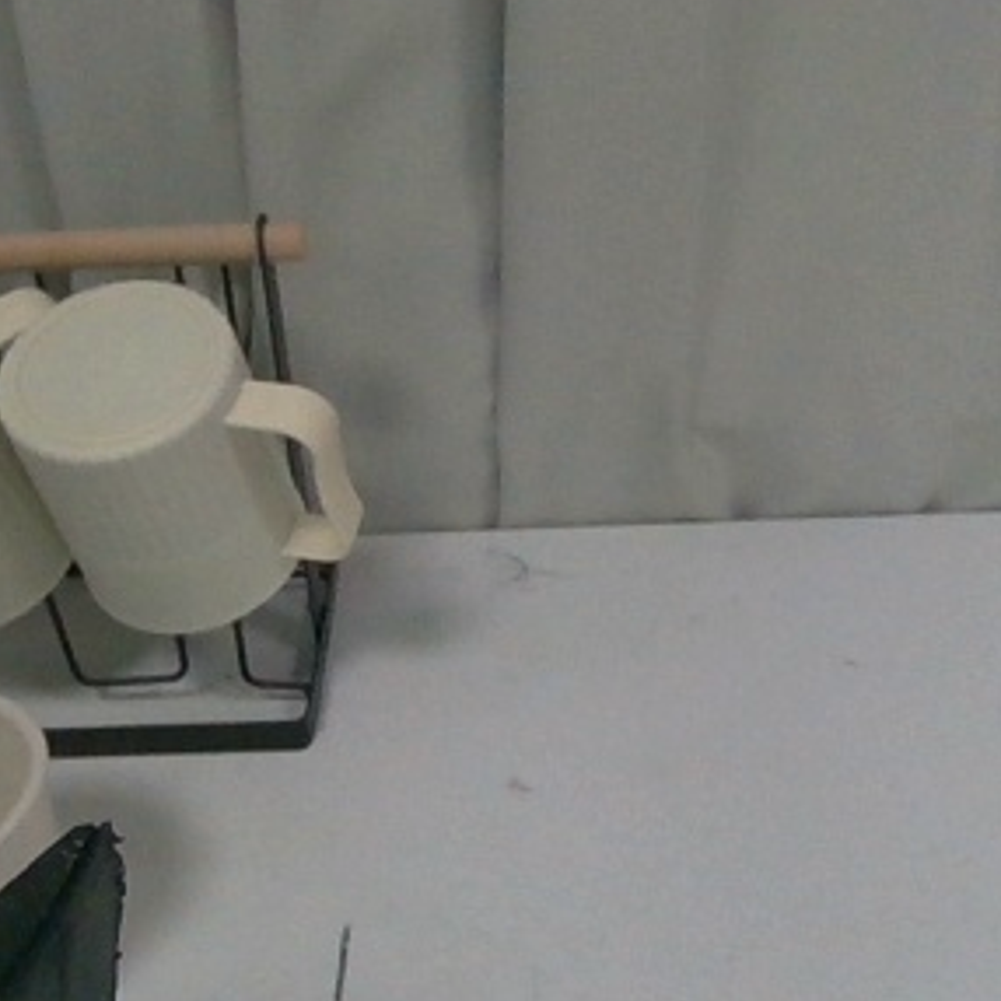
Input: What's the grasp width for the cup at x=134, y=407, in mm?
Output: 84
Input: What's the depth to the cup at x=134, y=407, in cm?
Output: 41.5
